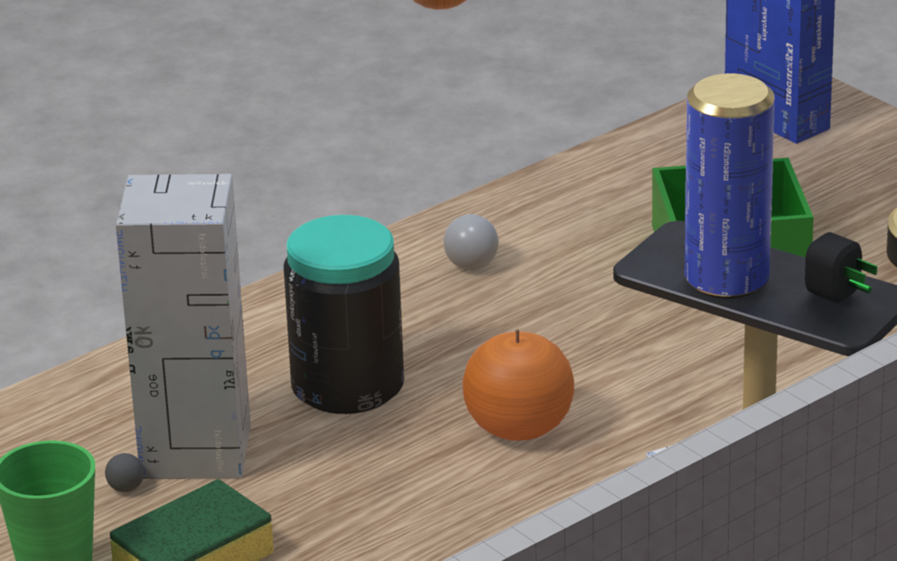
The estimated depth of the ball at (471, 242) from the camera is 2.38 meters.
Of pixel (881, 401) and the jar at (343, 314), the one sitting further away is the jar at (343, 314).
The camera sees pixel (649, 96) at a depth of 4.21 meters.
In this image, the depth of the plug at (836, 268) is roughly 1.92 meters.
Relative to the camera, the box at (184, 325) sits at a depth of 2.11 meters.
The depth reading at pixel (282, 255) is 3.87 meters.
